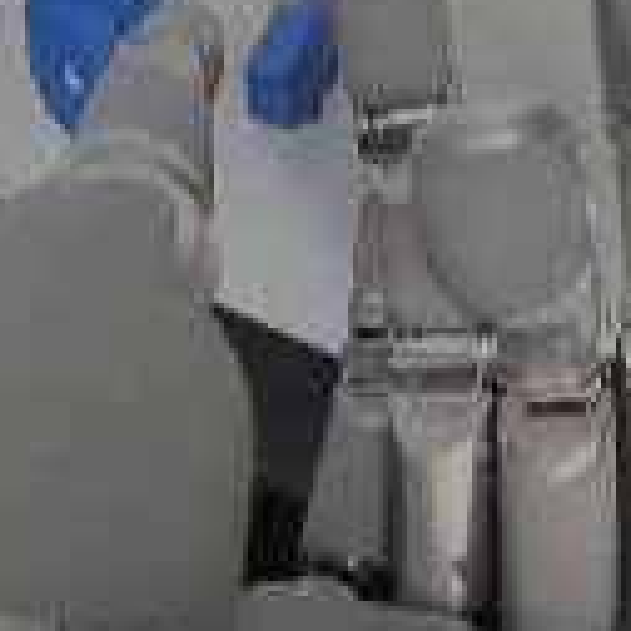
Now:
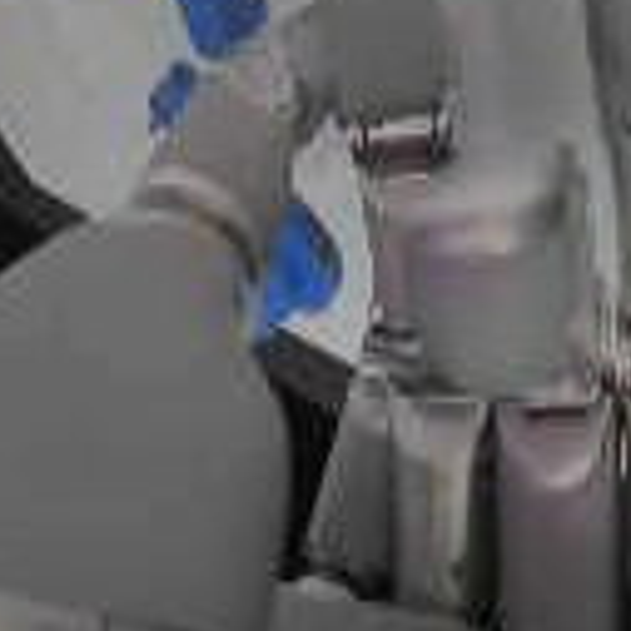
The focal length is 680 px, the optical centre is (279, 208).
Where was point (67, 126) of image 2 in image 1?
out of view
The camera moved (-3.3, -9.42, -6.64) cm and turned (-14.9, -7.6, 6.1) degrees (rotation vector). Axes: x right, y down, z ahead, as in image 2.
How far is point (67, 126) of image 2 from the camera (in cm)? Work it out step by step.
Match in image 1: out of view, so can't triangulate
Depth by eye ≈ 29.8 cm
